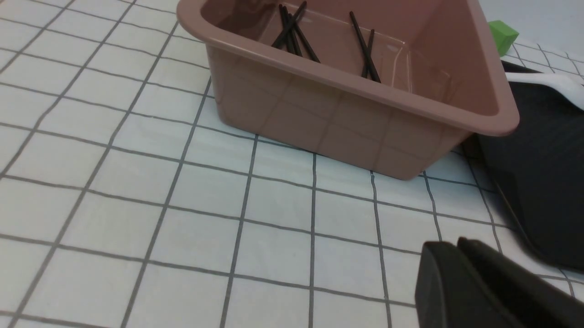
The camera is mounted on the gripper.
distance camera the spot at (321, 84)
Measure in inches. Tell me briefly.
Approximately 10.2 in.
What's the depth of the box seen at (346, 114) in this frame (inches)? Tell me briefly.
Roughly 10.9 in from the viewpoint.
